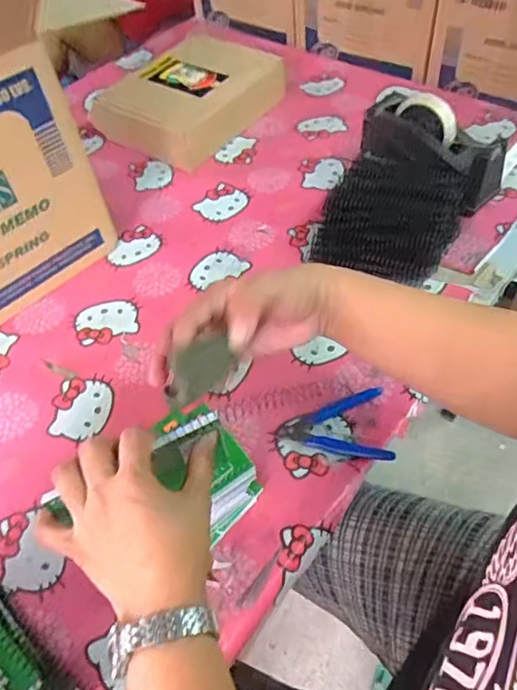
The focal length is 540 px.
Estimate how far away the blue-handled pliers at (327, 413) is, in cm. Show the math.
Edge pixels: (278, 433), (395, 459)
Physical span across the view ≈ 12.6 cm
Span in pixels = √((395 − 278)² + (459 − 433)²) = 120 px
Depth = focal length × physical span / span in pixels = 540 × 12.6 / 120 = 56.7 cm
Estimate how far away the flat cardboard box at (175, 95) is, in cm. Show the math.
Edge pixels: (124, 146), (266, 52)
Physical span across the view ≈ 29.6 cm
Span in pixels = √((266 − 124)² + (146 − 52)²) = 170 px
Depth = focal length × physical span / span in pixels = 540 × 29.6 / 170 = 94.0 cm
